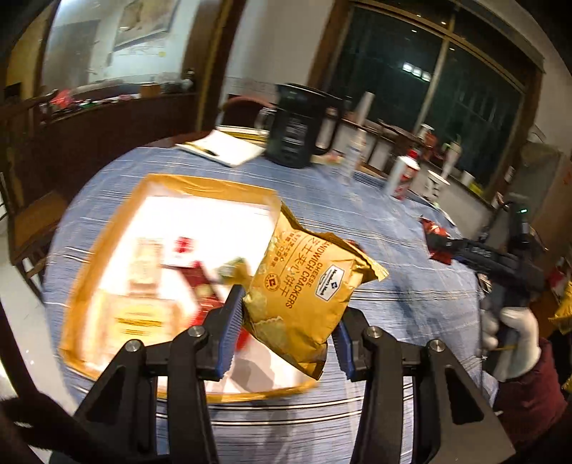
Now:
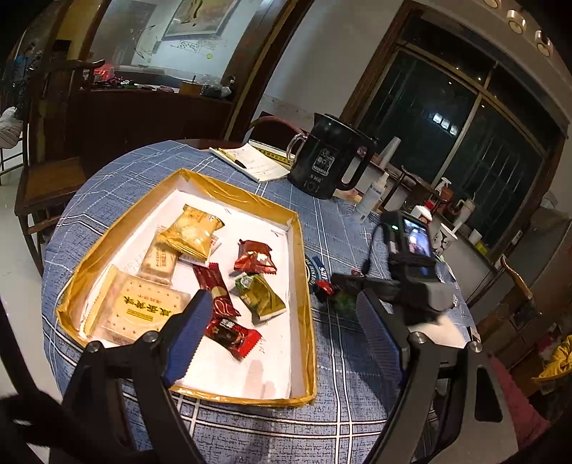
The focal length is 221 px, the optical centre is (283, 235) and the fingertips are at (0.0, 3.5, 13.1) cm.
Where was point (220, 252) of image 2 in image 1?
[202, 248]
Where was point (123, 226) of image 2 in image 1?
[105, 248]
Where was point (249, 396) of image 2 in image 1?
[256, 389]
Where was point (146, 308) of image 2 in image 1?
[139, 324]
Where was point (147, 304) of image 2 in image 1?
[138, 320]
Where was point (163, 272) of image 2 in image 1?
[149, 284]
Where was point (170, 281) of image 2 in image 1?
[157, 291]
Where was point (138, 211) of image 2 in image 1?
[116, 228]
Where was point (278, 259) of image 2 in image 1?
[264, 240]
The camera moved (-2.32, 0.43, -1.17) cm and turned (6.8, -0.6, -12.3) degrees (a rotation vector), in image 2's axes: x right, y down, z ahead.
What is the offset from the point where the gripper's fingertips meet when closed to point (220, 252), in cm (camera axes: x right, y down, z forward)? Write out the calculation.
Same point in image 1: (202, 248)
Lens distortion: too large to triangulate
Depth ~ 29.1 cm
Right of the camera ~ -8.6 cm
Down from the camera ~ 2.3 cm
Offset = (right, down, depth) - fingertips = (-8.6, 2.3, 29.1) - (0.0, 3.5, 13.1) = (-8.6, -1.2, 16.0) cm
Between the fingers? no
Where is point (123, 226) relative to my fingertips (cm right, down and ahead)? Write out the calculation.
Same point in image 1: (105, 248)
Lens distortion: too large to triangulate
Depth ~ 20.5 cm
Right of the camera ~ -18.4 cm
Down from the camera ~ -1.0 cm
Offset = (right, down, depth) - fingertips = (-18.4, -1.0, 20.5) - (0.0, 3.5, 13.1) = (-18.4, -4.5, 7.4) cm
Between the fingers? no
